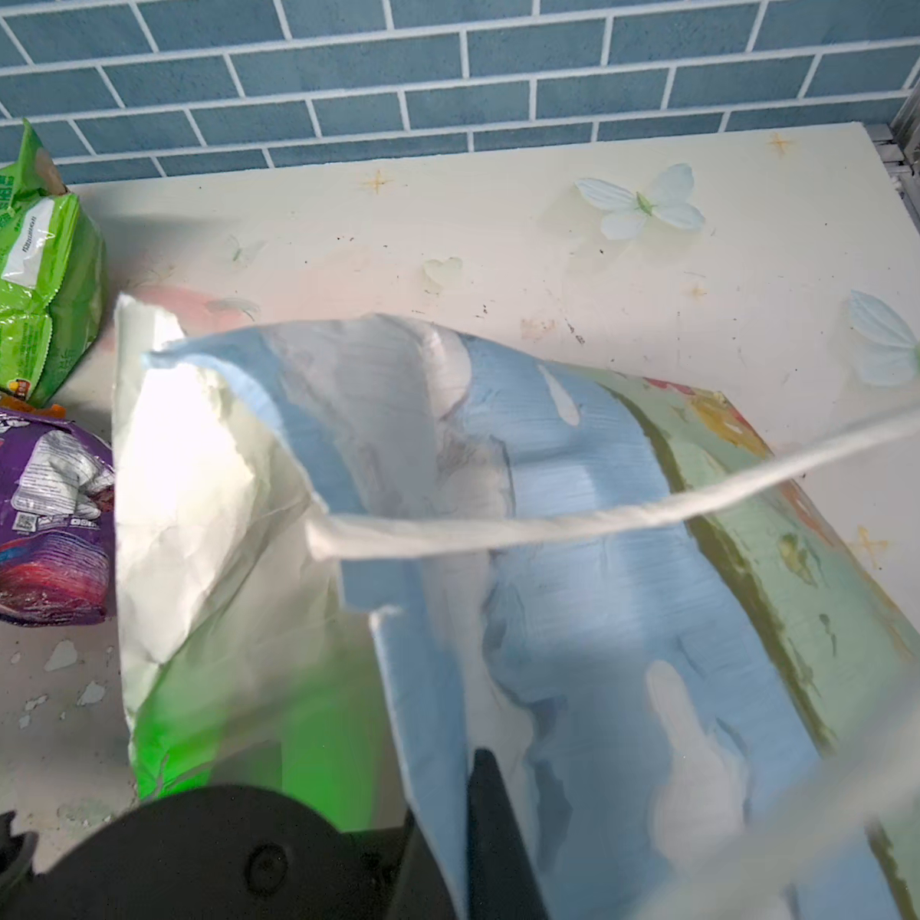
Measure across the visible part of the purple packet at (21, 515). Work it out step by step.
True size ≈ 13.4 cm
Edges: (11, 621), (32, 414)
Size in pixels = √((32 − 11)² + (621 − 414)²) = 208 px
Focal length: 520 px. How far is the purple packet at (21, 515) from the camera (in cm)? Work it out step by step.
Depth = focal length × true size / size in pixels = 520 × 13.4 / 208 = 33.5 cm
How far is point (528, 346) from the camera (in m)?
0.410
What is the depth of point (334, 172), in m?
0.530
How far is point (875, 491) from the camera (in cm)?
33.5
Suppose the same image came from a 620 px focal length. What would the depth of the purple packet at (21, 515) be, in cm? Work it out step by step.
Depth = focal length × true size / size in pixels = 620 × 13.4 / 208 = 39.9 cm
